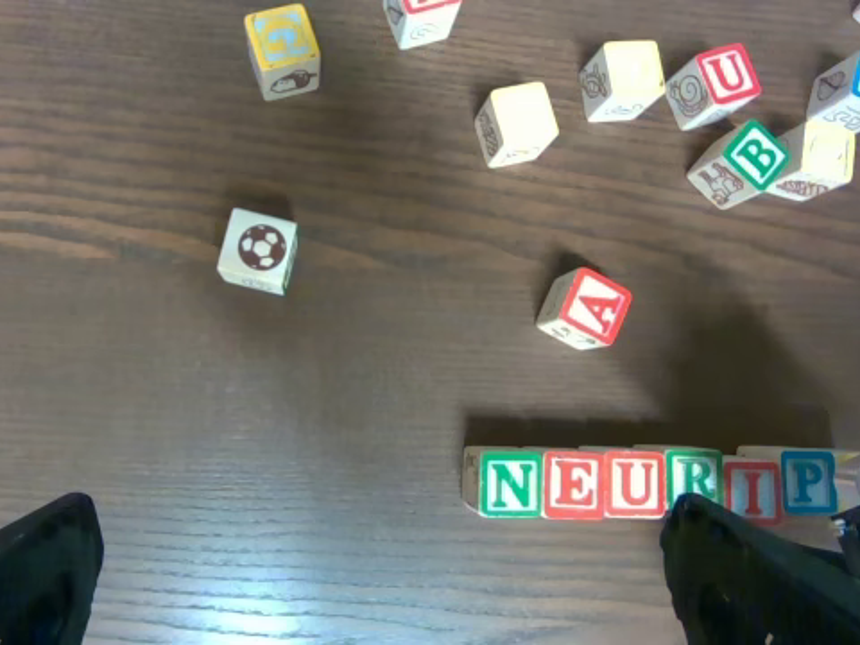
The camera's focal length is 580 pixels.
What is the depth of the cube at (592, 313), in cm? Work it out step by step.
Real size ≈ 3.8 cm
Opposite edges: (549, 292), (620, 327)
Apparent size = sqrt((620 - 549)^2 + (327 - 292)^2) = 79 px
Depth = focal length * real size / apparent size = 580 * 3.8 / 79 = 27.9 cm
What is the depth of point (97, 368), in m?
0.277
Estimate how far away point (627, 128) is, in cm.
32.8
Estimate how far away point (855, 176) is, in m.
0.342
